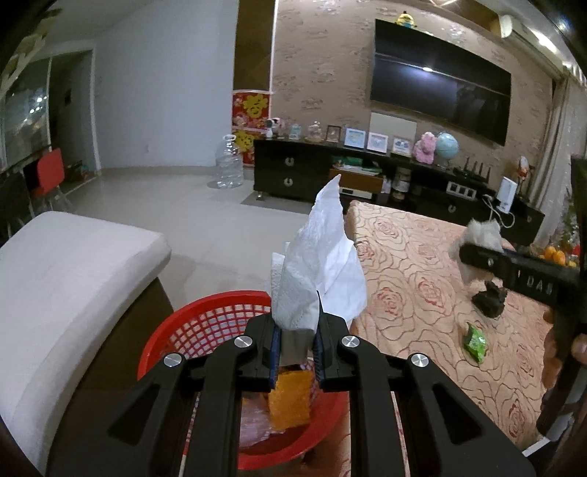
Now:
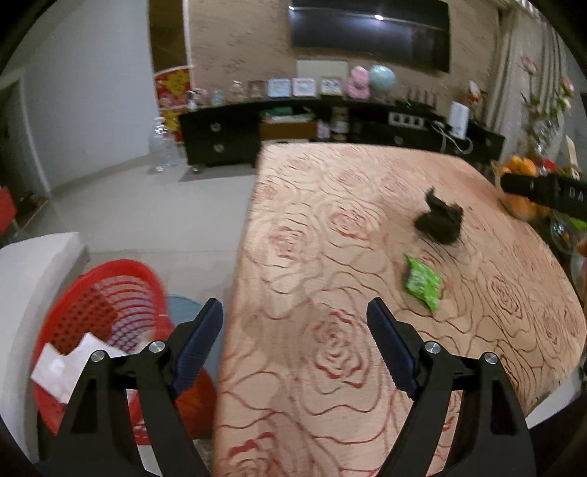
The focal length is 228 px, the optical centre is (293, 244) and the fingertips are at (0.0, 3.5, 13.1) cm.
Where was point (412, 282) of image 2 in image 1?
[471, 342]
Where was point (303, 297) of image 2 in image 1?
[404, 344]
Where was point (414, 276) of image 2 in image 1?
[472, 338]
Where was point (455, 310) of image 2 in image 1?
[492, 365]
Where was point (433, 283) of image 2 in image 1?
[482, 344]
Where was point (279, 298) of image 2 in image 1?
[389, 343]
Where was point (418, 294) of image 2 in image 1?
[472, 350]
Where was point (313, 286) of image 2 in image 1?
[410, 337]
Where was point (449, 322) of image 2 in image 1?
[488, 372]
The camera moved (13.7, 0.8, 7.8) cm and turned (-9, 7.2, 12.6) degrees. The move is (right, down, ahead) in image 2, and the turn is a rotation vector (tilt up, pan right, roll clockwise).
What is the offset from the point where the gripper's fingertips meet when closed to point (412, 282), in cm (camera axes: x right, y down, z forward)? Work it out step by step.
In image 1: (471, 342)
Lens distortion: too large to triangulate
Depth by eye ≈ 22.2 cm
Right of the camera ≈ 12.9 cm
Down from the camera ≈ 4.1 cm
Offset = (right, down, depth) − fingertips = (12.9, 4.1, 22.2) − (0.0, 3.5, 13.1) = (12.9, 0.6, 9.1) cm
Would the fingertips close on that exact spot? no
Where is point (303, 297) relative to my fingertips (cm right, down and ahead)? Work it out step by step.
In image 1: (404, 344)
Lens distortion: too large to triangulate
Depth by eye ≈ 23.9 cm
Right of the camera = (x − centre x) × depth ÷ focal length = (303 − 293) × 23.9 ÷ 228 = 1.0 cm
Down from the camera = (y − centre y) × depth ÷ focal length = (297 − 244) × 23.9 ÷ 228 = 5.6 cm
Offset = (right, down, depth) − fingertips = (1.0, 5.6, 23.9) − (0.0, 3.5, 13.1) = (1.0, 2.1, 10.8) cm
Would the fingertips close on that exact spot? no
